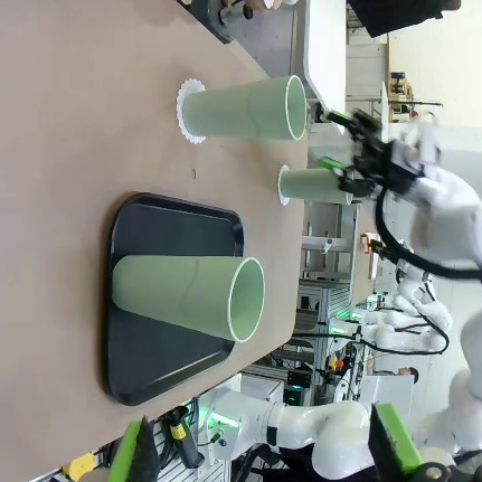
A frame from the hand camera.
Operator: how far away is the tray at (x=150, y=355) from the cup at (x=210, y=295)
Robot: ~20.2cm.
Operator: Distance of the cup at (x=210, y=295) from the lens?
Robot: ~37.3cm.
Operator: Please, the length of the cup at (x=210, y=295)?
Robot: ~17.0cm.
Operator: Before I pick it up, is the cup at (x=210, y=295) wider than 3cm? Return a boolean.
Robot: True
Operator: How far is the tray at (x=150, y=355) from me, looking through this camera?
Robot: ~52.2cm.
